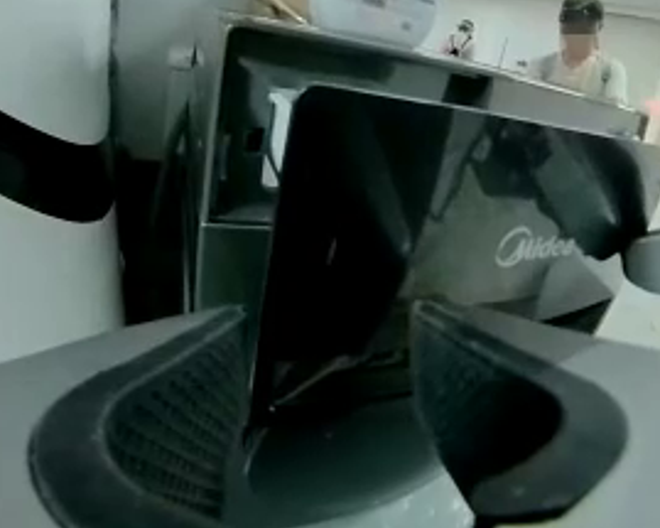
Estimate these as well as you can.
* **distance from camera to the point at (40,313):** 14in
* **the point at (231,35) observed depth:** 7in
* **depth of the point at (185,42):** 49in
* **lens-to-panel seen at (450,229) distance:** 4in
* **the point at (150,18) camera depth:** 44in
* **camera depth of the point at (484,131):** 4in
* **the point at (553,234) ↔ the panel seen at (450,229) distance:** 2in
